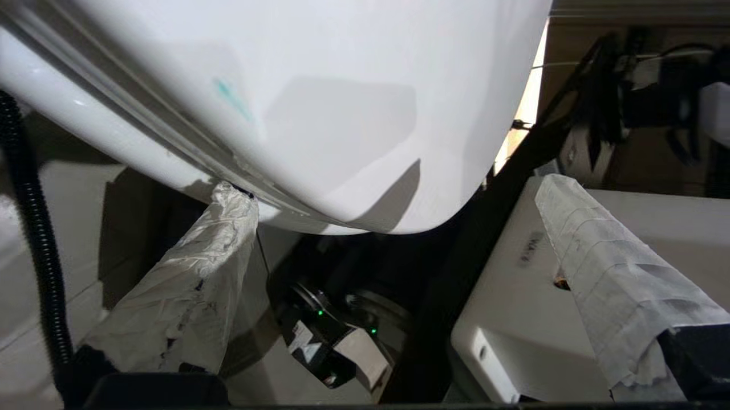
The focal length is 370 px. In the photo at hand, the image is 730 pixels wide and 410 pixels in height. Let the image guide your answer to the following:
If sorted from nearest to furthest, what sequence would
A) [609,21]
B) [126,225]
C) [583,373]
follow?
[583,373], [126,225], [609,21]

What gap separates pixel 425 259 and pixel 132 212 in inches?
15.21

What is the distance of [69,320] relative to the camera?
46.9 cm

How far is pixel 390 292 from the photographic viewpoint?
372 mm

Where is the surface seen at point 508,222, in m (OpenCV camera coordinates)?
(0.135, 0.013, 0.346)

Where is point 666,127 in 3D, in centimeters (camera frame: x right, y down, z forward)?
(37.6, -10.1, 45.8)

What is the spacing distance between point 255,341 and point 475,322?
245mm

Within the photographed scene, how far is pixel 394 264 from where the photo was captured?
1.295 feet

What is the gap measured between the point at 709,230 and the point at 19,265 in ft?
2.169

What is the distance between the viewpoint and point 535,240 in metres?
0.321

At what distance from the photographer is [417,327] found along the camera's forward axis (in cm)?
31.5

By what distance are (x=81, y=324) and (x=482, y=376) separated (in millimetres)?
492

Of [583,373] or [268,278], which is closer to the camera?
[583,373]

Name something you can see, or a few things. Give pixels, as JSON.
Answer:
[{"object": "closed lid", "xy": [319, 103]}]

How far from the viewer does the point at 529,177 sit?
37.4 cm

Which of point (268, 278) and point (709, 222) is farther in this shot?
point (268, 278)

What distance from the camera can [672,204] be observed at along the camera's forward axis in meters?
0.304

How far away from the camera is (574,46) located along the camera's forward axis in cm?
104.8
